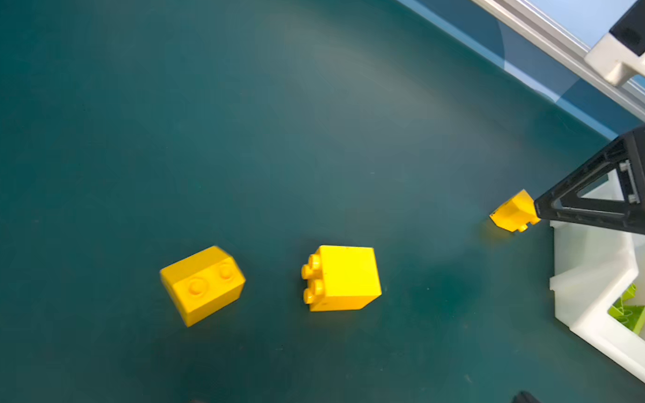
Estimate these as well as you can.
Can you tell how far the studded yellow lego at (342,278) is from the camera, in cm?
19
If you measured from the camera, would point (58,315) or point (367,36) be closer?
point (58,315)
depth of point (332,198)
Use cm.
26
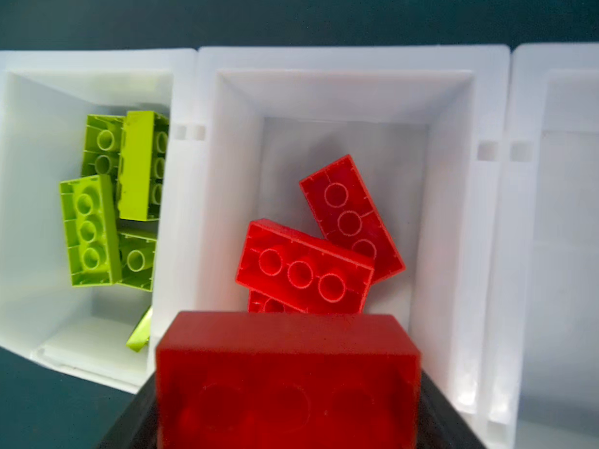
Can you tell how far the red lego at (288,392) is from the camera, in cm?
8
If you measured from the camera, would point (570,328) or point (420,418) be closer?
point (420,418)
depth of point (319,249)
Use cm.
16
